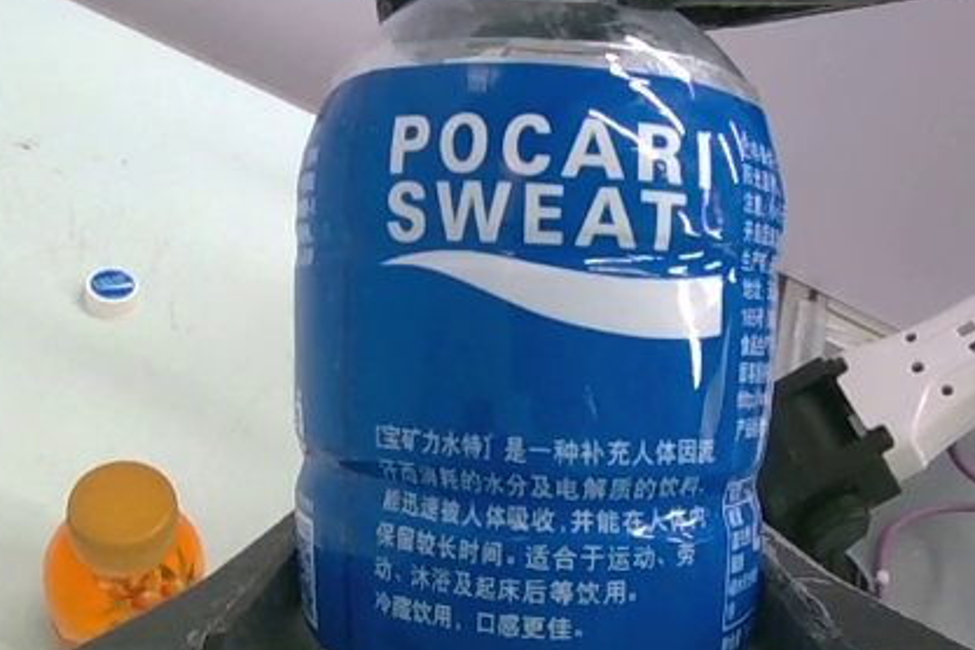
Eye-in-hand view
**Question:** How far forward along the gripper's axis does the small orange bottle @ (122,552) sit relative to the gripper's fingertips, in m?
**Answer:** 0.100 m

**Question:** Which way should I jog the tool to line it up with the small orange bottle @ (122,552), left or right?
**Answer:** left

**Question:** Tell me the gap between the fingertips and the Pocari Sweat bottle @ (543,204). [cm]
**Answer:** 6.8 cm

